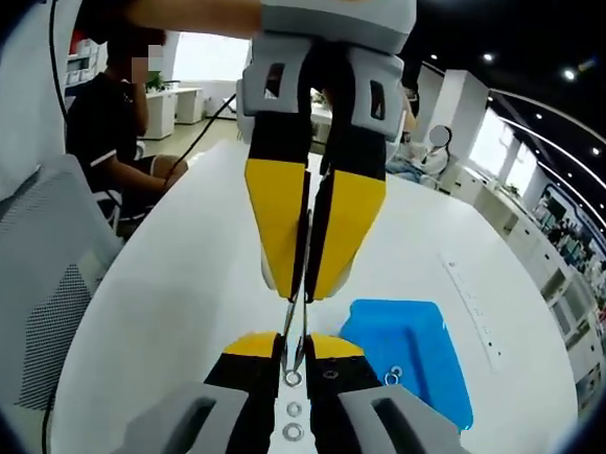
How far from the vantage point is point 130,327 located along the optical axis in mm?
159

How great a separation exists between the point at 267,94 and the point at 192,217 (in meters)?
0.295

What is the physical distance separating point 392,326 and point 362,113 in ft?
0.810

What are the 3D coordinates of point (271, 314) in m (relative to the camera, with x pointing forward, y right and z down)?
(0.229, -0.035, 0.097)

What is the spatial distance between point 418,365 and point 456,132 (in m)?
4.288

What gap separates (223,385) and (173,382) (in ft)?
0.489

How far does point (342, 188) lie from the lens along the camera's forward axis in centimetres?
7.7

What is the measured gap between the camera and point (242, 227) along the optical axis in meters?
0.338

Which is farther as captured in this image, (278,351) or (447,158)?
(447,158)

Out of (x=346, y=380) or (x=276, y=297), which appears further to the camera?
(x=276, y=297)

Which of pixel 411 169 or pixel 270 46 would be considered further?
pixel 411 169

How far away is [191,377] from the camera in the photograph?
14.7 cm

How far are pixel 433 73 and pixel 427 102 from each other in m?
0.723

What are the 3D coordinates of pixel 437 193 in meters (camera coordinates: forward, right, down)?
(0.811, 0.573, -0.146)

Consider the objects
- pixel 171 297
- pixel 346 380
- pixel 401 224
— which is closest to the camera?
pixel 346 380

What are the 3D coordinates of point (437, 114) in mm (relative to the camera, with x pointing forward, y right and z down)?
(3280, 2601, -2193)

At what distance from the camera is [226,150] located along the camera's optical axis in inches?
23.42

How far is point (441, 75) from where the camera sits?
3.091 metres

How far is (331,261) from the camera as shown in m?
0.075

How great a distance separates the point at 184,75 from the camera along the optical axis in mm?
3244

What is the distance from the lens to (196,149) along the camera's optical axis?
8.172 feet

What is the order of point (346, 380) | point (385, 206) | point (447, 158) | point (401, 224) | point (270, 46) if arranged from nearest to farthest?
point (346, 380) < point (270, 46) < point (401, 224) < point (385, 206) < point (447, 158)

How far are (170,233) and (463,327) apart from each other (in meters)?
0.484
